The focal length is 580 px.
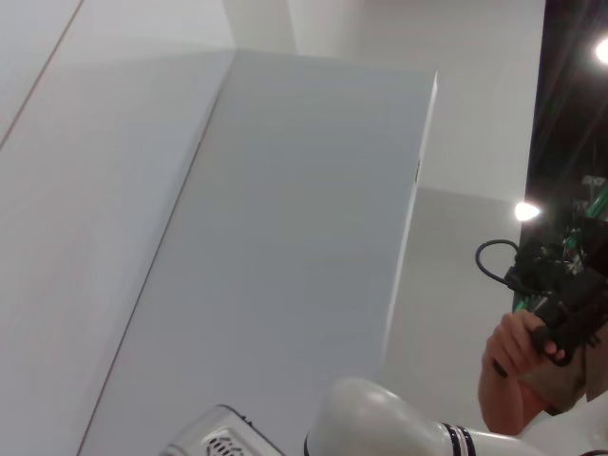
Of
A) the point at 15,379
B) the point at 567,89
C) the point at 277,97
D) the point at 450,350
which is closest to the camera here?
the point at 15,379

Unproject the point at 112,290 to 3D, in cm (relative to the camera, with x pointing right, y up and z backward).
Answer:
(-27.0, -8.7, -84.9)

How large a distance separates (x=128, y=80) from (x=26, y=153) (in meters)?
0.227

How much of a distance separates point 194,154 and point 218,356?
0.373 m

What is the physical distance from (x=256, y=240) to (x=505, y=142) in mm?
1612

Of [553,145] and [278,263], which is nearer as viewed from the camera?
[278,263]

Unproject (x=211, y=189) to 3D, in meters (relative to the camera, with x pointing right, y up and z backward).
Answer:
(-0.150, 0.072, -1.007)

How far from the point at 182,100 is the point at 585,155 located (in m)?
4.455

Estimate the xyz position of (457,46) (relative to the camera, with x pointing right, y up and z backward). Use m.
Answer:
(0.678, 0.786, -2.481)

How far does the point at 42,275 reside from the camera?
0.693 m

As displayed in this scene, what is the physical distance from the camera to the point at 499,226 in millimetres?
2131

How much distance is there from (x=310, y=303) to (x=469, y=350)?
123.7 centimetres

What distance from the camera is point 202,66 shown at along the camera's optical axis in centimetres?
102.9

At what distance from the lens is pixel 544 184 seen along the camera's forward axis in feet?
16.834

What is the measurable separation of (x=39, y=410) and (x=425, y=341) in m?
1.482

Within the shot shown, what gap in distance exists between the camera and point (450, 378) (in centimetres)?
192.7

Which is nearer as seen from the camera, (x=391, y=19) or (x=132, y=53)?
(x=132, y=53)

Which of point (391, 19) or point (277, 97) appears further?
point (391, 19)

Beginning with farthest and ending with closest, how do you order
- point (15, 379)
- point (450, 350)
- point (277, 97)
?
point (450, 350)
point (277, 97)
point (15, 379)

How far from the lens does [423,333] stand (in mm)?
2002

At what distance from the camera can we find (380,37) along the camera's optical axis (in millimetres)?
2545

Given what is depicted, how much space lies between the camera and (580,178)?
4.902m

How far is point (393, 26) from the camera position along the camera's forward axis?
2563 millimetres
